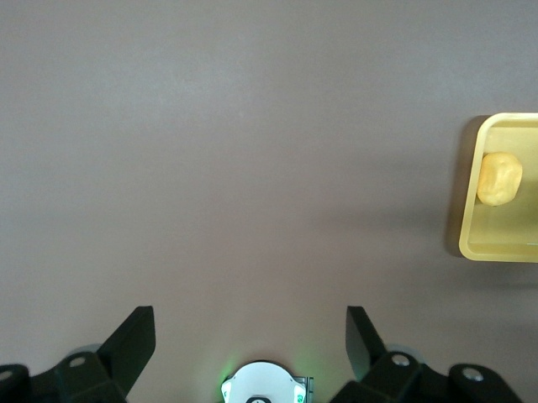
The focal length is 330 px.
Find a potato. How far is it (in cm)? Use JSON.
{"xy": [501, 171], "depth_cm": 52.7}
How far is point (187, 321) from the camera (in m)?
0.696
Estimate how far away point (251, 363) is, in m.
0.706
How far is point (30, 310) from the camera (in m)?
0.725
